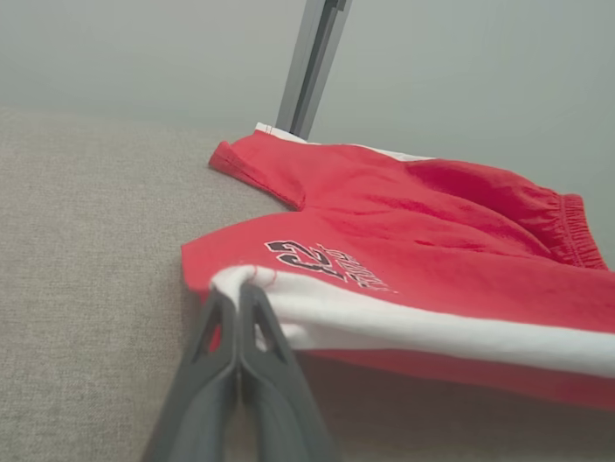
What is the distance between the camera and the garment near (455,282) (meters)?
Approximately 0.239 m
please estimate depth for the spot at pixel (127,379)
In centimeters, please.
Approximately 16.3 cm
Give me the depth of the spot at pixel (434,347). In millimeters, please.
Approximately 126 mm
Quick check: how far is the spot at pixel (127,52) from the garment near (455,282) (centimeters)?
Approximately 58.6 cm
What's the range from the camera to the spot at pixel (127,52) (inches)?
Approximately 24.2 in
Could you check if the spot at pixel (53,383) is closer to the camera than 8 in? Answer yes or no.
Yes
